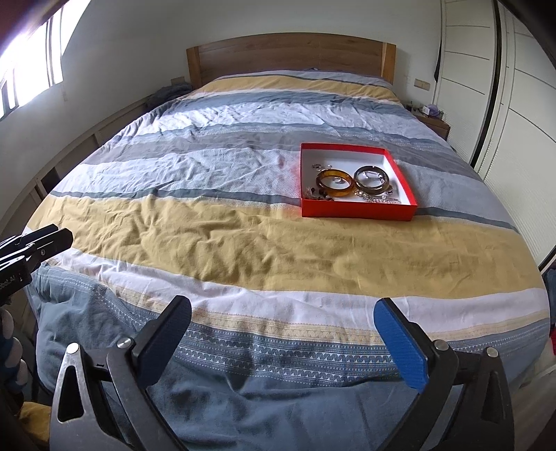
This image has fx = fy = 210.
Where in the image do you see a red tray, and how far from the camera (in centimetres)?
(x=358, y=211), 33.1 centimetres
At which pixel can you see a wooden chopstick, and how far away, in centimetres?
I don't see the wooden chopstick anywhere in the frame.
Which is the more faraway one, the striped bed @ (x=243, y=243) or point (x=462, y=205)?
Point (x=462, y=205)
